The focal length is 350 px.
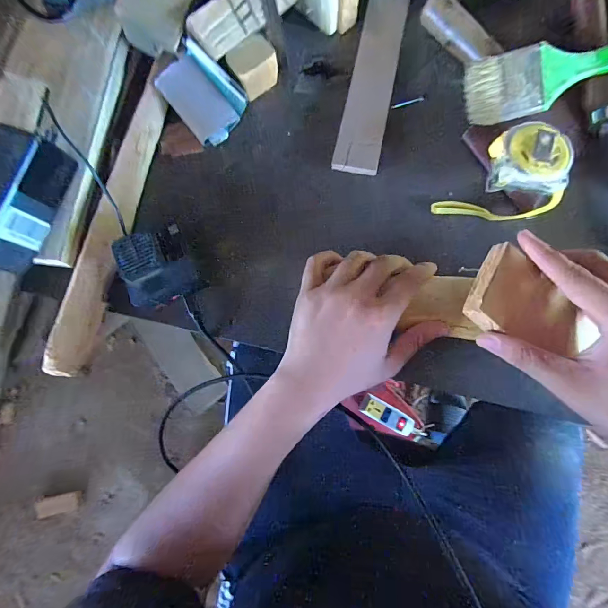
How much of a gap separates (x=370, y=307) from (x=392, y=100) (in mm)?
258

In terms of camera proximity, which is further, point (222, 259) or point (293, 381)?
point (222, 259)

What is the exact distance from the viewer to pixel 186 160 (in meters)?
0.393

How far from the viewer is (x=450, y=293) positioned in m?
0.304

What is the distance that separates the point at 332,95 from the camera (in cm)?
38.9

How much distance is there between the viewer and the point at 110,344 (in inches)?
14.46

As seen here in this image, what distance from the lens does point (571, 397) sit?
0.787ft

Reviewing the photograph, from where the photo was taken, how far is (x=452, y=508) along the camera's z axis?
1.711 ft

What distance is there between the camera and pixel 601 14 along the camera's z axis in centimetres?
34.5

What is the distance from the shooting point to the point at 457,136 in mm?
373

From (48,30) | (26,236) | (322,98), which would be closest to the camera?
(26,236)

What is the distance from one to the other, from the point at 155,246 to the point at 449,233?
0.299 meters

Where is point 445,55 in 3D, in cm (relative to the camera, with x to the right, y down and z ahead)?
(15.8, -27.8, 38.8)

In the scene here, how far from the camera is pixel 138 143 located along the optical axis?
387 millimetres

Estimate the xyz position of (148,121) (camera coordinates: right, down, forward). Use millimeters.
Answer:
(-176, -205, 392)

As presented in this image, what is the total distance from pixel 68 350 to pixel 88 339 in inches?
0.78

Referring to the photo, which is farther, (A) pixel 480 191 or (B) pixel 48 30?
(B) pixel 48 30

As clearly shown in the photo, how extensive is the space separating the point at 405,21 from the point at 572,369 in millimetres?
409

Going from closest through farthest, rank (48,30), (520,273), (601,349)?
(601,349)
(520,273)
(48,30)

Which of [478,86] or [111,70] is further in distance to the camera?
[111,70]

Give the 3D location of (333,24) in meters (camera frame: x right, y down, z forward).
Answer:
(0.033, -0.317, 0.394)

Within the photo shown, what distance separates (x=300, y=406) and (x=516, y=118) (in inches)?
13.98

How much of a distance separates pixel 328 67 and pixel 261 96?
0.286 ft
